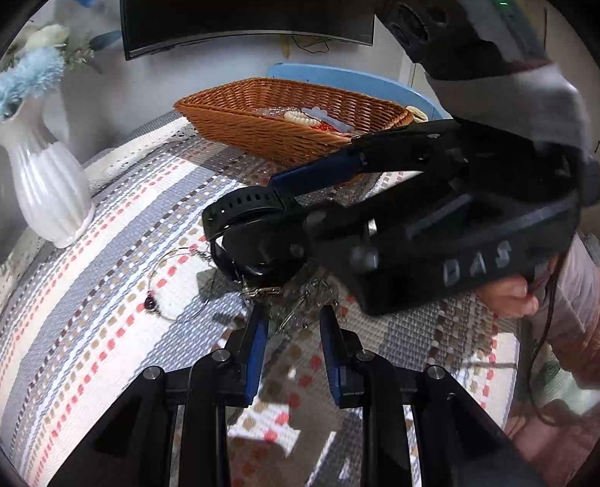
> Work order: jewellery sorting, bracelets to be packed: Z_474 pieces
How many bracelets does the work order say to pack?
Z_474 pieces
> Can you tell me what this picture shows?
Black gripper jaws point towards some thin jewellery and a black watch-like item, with another black device marked DAS on the right and a wicker basket and a vase of flowers behind.
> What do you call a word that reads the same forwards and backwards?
It is called a palindrome.
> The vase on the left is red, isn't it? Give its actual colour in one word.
White
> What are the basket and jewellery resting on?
They are on a patterned, striped woven cloth.
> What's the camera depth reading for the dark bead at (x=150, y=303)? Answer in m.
That's 0.132 m.
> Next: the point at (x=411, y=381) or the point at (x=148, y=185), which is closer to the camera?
Closer: the point at (x=411, y=381)
